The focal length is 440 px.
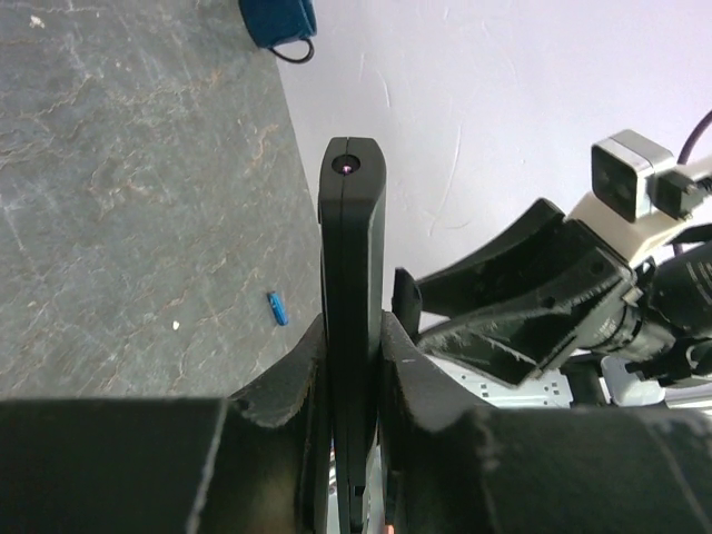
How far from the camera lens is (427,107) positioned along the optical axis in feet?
2.426

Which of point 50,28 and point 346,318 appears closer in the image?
point 346,318

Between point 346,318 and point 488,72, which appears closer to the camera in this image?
point 346,318

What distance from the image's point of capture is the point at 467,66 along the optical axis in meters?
0.719

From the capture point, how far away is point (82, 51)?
0.921 feet

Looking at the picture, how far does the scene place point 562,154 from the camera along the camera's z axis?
2.398ft

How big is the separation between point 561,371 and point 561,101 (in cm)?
44.0

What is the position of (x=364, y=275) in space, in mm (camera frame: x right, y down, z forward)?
(0, 2, 90)

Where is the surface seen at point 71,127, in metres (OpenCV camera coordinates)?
(-0.174, -0.084, 0.258)

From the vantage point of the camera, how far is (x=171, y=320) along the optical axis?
1.033 feet

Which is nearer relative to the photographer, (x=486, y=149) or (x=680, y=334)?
(x=680, y=334)

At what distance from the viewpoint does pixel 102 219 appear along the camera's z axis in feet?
0.880

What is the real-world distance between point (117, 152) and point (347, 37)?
55.3 centimetres

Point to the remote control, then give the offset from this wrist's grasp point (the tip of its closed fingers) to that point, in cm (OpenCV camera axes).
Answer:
(353, 223), offset (0.1, -2.8, -6.6)

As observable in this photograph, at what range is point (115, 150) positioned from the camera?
0.291 m

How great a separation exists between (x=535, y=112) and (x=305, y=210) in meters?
0.416

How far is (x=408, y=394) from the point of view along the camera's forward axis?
0.083 meters

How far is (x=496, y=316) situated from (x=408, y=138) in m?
0.560
